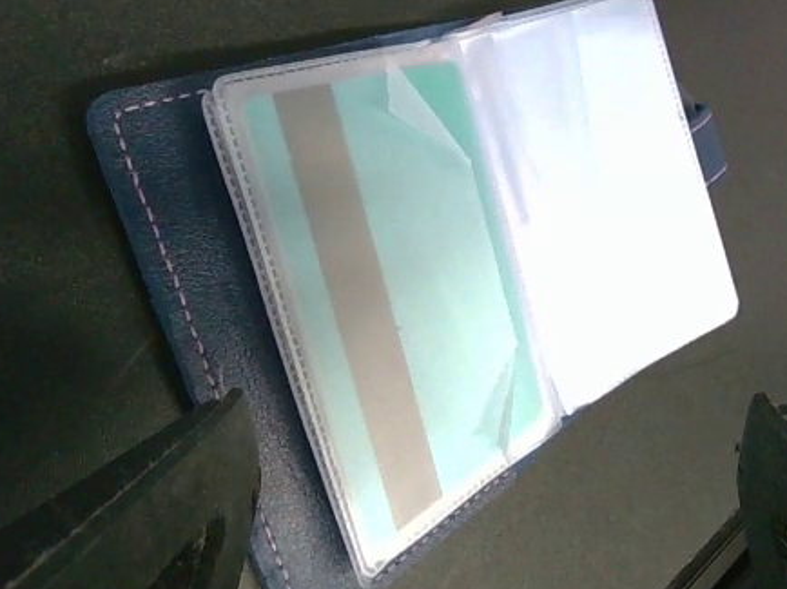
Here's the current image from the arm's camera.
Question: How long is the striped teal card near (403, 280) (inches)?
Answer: 3.5

